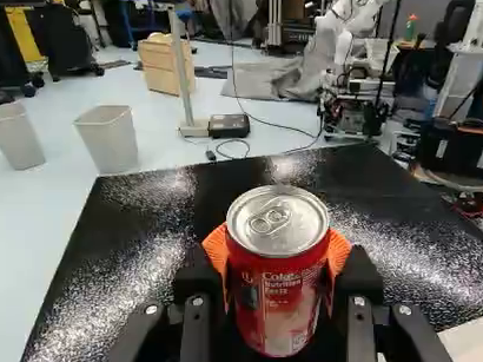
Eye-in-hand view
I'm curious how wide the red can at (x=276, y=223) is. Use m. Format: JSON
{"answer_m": 0.049}

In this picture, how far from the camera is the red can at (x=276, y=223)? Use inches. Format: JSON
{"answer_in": 6.2}

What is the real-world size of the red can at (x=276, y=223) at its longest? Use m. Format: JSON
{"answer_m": 0.115}

